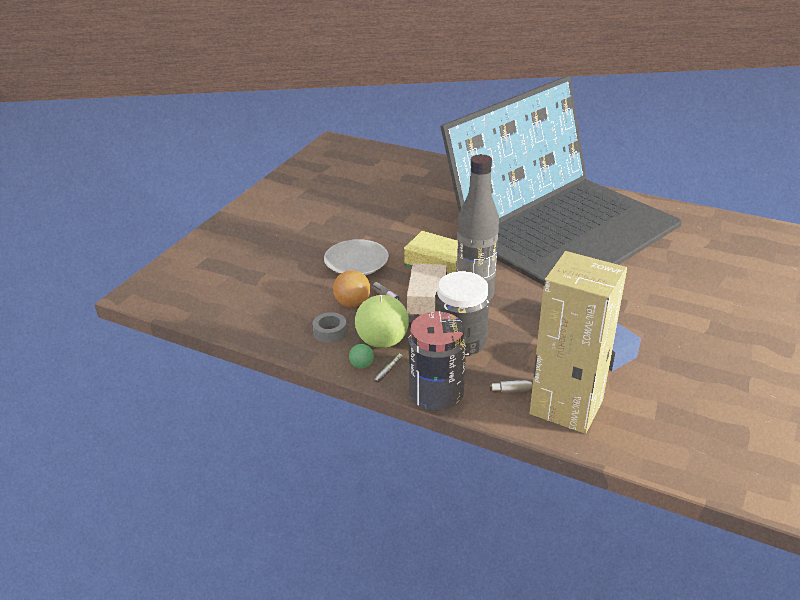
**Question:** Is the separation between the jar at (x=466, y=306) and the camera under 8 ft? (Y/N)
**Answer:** Y

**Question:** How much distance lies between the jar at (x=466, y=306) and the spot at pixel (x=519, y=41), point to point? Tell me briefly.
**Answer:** The distance separating the jar at (x=466, y=306) and the spot at pixel (x=519, y=41) is roughly 11.2 ft.

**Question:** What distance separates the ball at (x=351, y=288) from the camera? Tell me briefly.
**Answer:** From the viewpoint of this photo, the ball at (x=351, y=288) is 3.9 ft away.

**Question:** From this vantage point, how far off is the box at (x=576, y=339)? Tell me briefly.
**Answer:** From the viewpoint of this photo, the box at (x=576, y=339) is 3.0 ft away.

